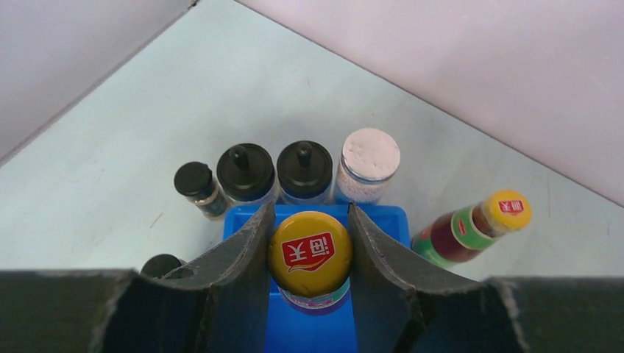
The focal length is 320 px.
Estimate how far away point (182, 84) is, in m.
0.52
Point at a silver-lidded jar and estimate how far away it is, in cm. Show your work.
Location: (371, 152)
Opposite edges: (339, 162), (394, 172)
Apparent size = sqrt((394 - 339)^2 + (172 - 162)^2) = 56 px
Physical size ≈ 5.3 cm
Depth = focal length * physical size / apparent size = 320 * 5.3 / 56 = 30.3 cm
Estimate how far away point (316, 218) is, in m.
0.12
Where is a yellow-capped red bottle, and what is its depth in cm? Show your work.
Location: (462, 233)
Opposite edges: (462, 209), (483, 250)
Apparent size = sqrt((483 - 462)^2 + (250 - 209)^2) = 46 px
Physical size ≈ 4.2 cm
Depth = focal length * physical size / apparent size = 320 * 4.2 / 46 = 29.2 cm
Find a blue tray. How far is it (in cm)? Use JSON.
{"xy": [299, 332], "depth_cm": 37.4}
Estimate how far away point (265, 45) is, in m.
0.56
